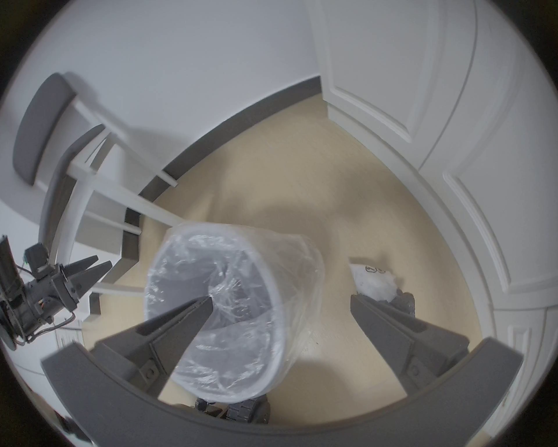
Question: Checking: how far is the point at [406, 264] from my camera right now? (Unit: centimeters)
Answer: roughly 29.3 cm

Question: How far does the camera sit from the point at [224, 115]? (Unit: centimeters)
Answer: roughly 52.2 cm

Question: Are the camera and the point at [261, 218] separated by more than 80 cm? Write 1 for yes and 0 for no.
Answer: 0

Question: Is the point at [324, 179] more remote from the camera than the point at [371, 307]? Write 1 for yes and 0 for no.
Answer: 1

